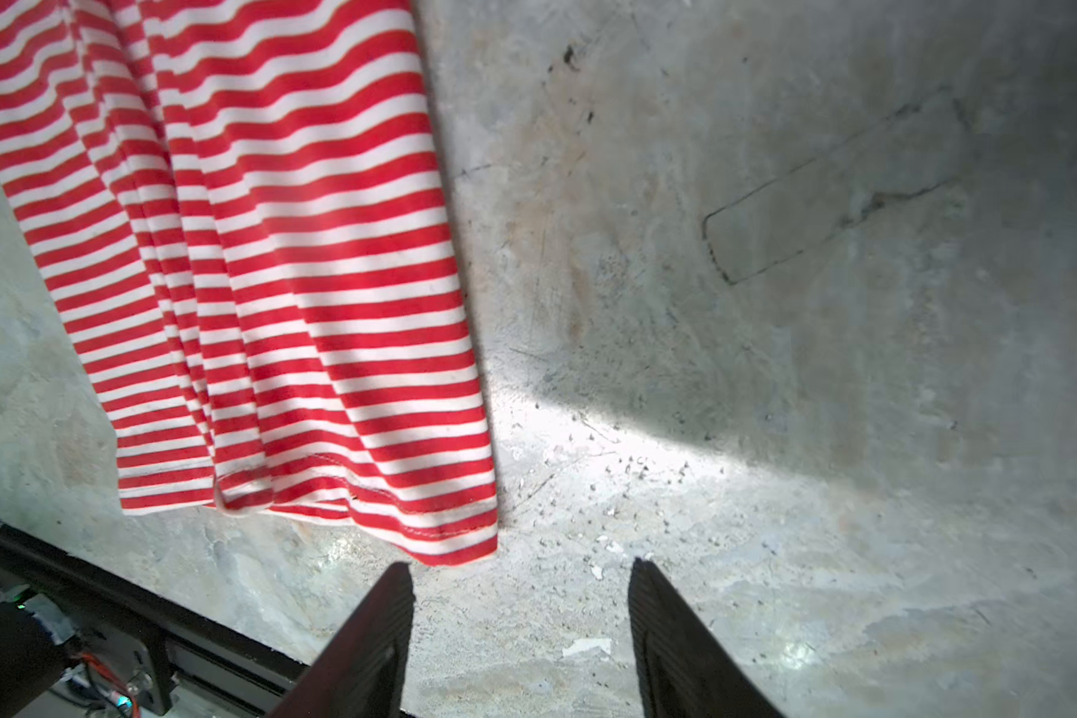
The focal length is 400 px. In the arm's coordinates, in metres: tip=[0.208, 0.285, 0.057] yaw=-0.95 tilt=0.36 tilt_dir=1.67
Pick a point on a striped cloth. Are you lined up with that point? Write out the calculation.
Striped cloth: pixel (210, 138)
Going straight down, the gripper lands at: (558, 467)
Error right in the picture ≈ -0.120 m
Error up in the picture ≈ 0.101 m
Picture right, in the arm's axes = (cos(yaw), sin(yaw)) = (cos(-0.95), sin(-0.95)) = (0.582, -0.813)
Picture up, in the arm's axes = (-sin(yaw), cos(yaw)) = (0.813, 0.582)
Move = error right · picture right + error up · picture up = -0.120 · (0.582, -0.813) + 0.101 · (0.813, 0.582) = (0.012, 0.156) m
Target = tip + move = (0.208, 0.285) + (0.012, 0.156) = (0.220, 0.441) m
Length of the move = √(0.012² + 0.156²) = 0.156 m
Lined up (within 0.02 m)? 0.156 ≥ 0.02, so no
